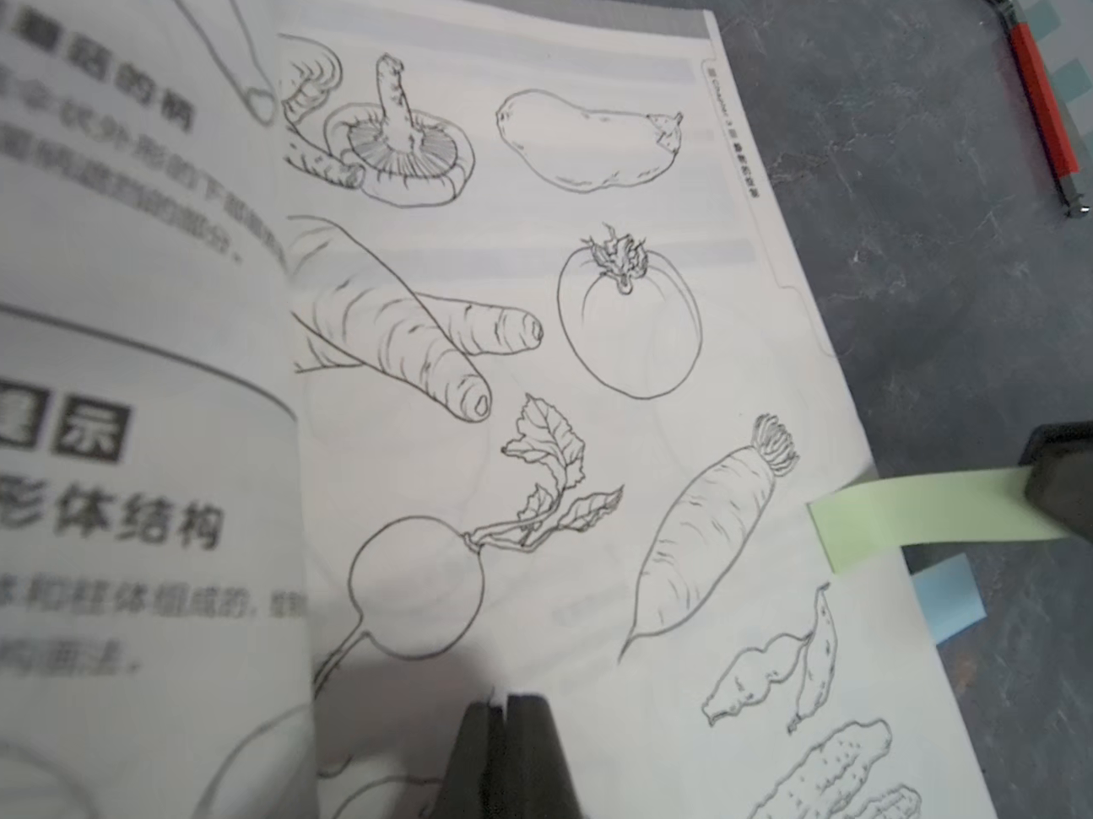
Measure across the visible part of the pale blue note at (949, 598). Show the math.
Physical span ≈ 2.2 cm
Opposite edges: (937, 563), (962, 631)
Span in the image = sqrt((962 - 937)^2 + (631 - 563)^2) = 72 px
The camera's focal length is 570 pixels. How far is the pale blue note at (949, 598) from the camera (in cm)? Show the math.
Depth = focal length * physical span / span in the image = 570 * 2.2 / 72 = 17.4 cm
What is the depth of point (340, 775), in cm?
9.1
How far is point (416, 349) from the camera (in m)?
0.12
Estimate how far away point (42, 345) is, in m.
0.06
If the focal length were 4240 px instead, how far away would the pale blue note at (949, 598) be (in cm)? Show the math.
Depth = focal length * physical span / span in the image = 4240 * 2.2 / 72 = 129.6 cm
